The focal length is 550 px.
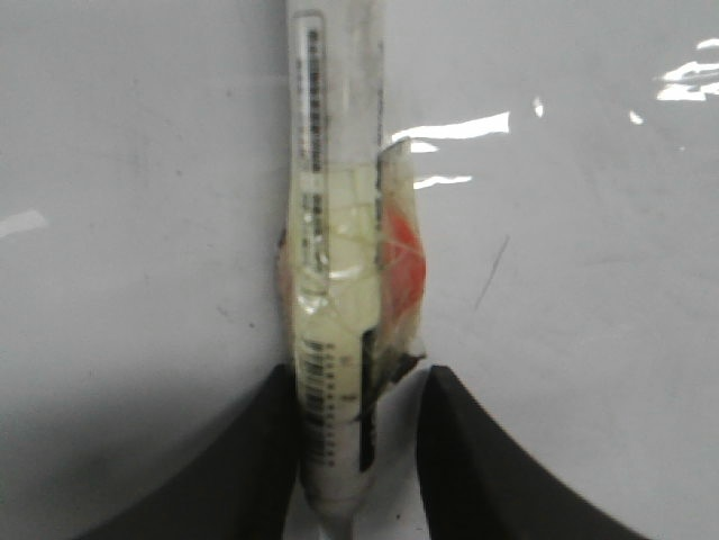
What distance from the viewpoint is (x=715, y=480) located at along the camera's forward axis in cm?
14.1

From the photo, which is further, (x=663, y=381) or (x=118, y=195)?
(x=663, y=381)

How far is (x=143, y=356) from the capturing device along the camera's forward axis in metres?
0.116

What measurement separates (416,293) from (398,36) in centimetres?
4.9

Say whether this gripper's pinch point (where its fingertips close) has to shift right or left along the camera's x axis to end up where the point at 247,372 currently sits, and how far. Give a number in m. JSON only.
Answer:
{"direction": "left", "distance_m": 0.024}

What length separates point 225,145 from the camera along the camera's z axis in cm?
10.8

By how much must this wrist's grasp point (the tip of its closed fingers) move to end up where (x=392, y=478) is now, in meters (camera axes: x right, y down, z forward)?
(0.008, 0.021, 0.013)

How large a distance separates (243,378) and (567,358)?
0.073m

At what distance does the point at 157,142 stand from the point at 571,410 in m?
0.108

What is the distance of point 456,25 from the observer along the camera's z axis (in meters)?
0.108

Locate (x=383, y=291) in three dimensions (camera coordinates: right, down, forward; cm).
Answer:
(0.4, 0.7, 9.3)

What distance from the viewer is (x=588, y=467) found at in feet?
0.443

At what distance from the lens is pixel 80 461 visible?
120mm

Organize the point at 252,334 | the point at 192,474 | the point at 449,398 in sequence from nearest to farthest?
the point at 192,474, the point at 449,398, the point at 252,334

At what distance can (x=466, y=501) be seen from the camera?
0.076 meters

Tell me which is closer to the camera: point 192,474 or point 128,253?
point 192,474

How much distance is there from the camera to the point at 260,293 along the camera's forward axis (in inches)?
4.57

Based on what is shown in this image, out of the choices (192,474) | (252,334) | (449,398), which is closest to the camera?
(192,474)

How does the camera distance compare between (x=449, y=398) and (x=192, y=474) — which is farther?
(x=449, y=398)

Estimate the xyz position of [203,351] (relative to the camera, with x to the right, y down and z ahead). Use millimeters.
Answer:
(-33, 22, 118)

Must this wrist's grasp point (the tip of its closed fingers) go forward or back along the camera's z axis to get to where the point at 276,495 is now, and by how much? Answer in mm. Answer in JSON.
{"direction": "back", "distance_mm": 31}

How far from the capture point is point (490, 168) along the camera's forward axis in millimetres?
115

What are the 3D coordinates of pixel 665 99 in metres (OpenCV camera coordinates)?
(0.063, -0.031, 0.116)

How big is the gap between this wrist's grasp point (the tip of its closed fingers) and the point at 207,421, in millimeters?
34

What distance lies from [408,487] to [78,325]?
81mm

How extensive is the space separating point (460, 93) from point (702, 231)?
63mm
